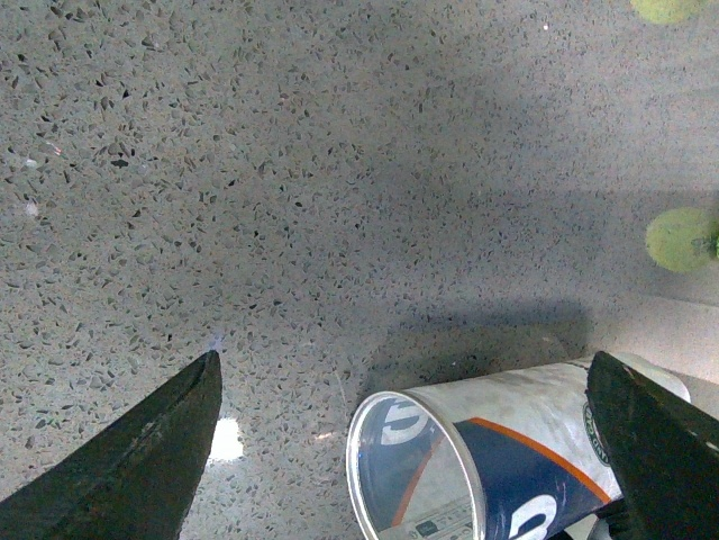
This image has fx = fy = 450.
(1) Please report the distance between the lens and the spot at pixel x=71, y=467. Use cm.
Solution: The camera sees the spot at pixel x=71, y=467 at a depth of 6.5 centimetres.
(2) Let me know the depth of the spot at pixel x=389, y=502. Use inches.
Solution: Relative to the camera, the spot at pixel x=389, y=502 sits at a depth of 8.4 inches.
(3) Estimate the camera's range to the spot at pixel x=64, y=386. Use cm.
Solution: The depth of the spot at pixel x=64, y=386 is 13.4 centimetres.
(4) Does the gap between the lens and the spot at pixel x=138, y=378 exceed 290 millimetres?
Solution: no
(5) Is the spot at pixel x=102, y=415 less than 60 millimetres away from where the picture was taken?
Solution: no
